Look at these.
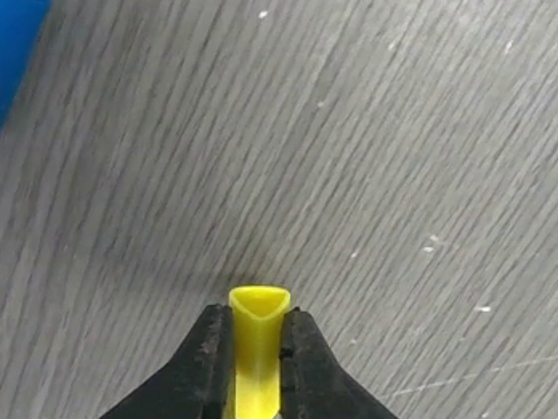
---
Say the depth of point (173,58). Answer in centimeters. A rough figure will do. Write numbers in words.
Fourteen centimetres

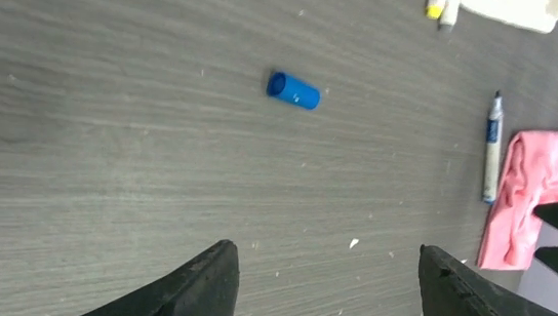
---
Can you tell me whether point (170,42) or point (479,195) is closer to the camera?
Point (170,42)

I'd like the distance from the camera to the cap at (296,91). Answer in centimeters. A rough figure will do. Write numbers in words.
Twenty-seven centimetres

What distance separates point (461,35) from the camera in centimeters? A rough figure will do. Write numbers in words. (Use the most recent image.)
Forty-one centimetres

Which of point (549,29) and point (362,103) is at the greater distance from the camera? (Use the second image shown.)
Point (549,29)

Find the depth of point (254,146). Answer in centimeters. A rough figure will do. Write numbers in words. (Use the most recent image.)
Twenty-seven centimetres

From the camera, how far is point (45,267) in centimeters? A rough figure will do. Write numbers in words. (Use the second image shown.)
Twenty-one centimetres

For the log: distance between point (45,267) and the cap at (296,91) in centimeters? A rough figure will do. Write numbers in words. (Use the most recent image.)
Sixteen centimetres

